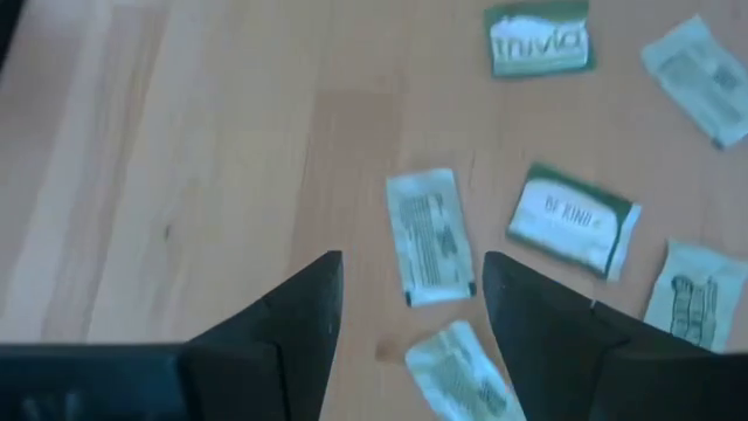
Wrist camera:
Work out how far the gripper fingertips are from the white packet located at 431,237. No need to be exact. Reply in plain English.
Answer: The gap from the gripper tips to the white packet located at 431,237 is around 3 in.
